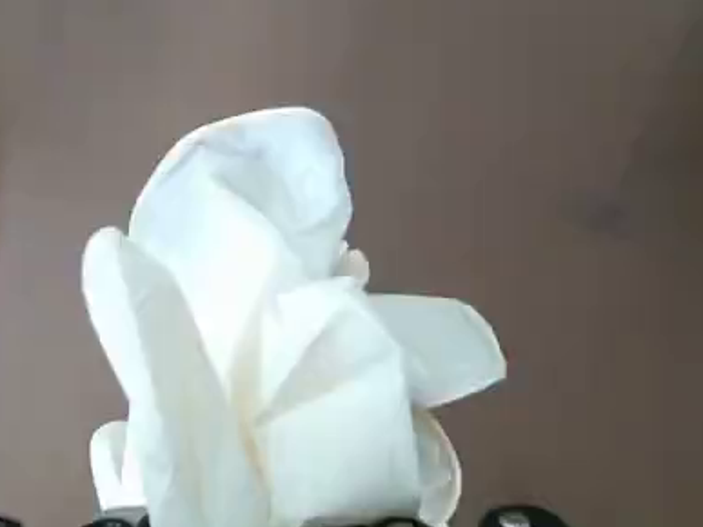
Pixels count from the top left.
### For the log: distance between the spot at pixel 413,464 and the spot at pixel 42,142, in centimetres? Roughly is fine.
41

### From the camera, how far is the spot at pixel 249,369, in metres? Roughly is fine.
0.12

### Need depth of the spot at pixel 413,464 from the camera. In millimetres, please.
119

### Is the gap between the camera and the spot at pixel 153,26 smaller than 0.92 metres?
yes

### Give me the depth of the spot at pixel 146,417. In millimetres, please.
113

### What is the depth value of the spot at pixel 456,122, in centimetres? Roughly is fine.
43

